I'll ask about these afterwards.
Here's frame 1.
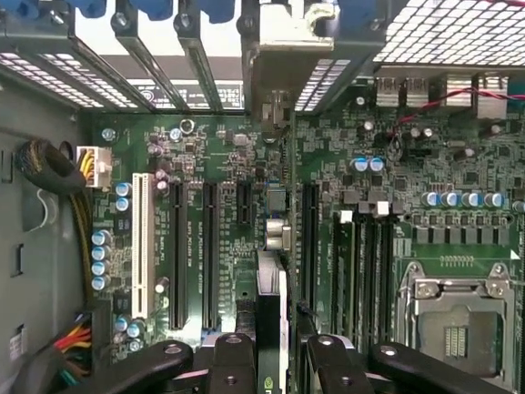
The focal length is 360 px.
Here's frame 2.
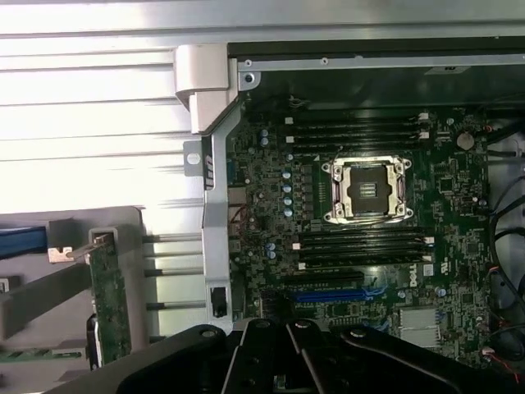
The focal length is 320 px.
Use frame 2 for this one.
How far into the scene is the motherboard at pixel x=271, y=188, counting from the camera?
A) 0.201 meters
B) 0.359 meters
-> B
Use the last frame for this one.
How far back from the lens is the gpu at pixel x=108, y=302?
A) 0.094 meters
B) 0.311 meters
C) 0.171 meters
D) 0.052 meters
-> B
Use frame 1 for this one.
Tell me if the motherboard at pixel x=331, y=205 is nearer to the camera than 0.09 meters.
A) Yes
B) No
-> B
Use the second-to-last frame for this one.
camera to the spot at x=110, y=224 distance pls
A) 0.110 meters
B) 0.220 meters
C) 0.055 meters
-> B
